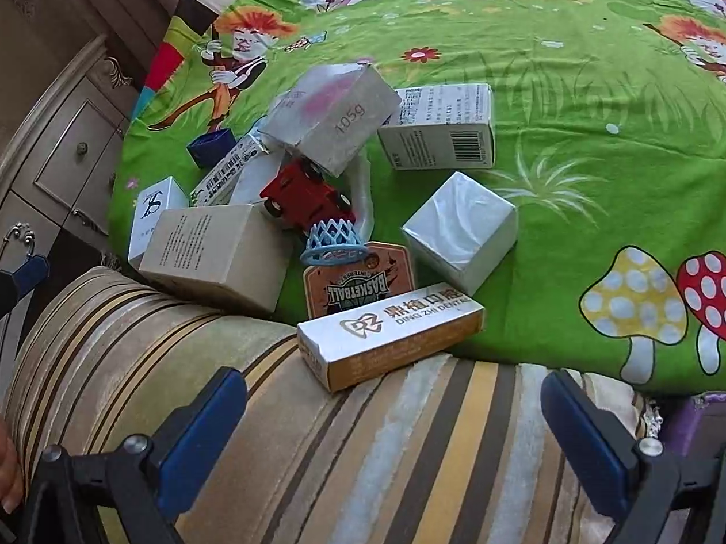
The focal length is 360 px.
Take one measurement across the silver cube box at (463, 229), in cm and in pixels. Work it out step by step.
Actual size: about 4.8 cm
Opposite edges: (427, 200), (501, 260)
Size in pixels = sqrt((501 - 427)^2 + (260 - 200)^2) = 95 px
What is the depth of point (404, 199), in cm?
22.2
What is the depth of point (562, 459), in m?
0.098
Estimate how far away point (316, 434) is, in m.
0.110
